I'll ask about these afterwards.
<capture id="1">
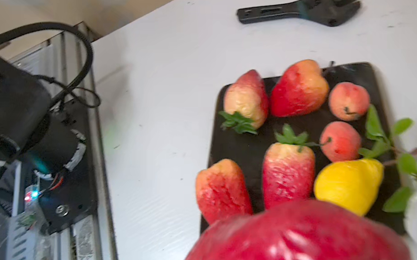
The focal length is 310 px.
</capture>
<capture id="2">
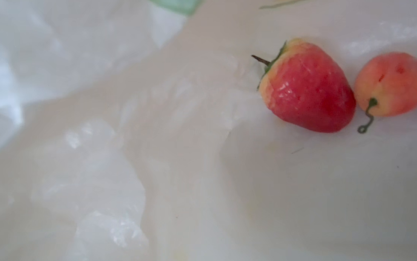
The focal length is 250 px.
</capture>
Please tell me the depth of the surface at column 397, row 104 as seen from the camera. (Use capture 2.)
7.7 in

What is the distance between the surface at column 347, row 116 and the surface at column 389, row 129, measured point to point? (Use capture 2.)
1.1 in

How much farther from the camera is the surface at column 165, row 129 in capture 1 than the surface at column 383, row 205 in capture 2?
9.9 in

